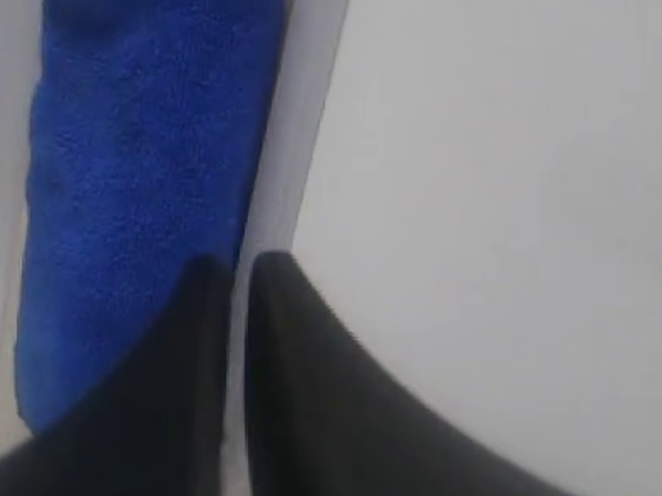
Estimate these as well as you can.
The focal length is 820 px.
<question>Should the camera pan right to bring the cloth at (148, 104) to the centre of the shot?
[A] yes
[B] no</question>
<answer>B</answer>
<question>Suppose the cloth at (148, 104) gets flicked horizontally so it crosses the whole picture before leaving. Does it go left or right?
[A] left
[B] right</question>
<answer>B</answer>
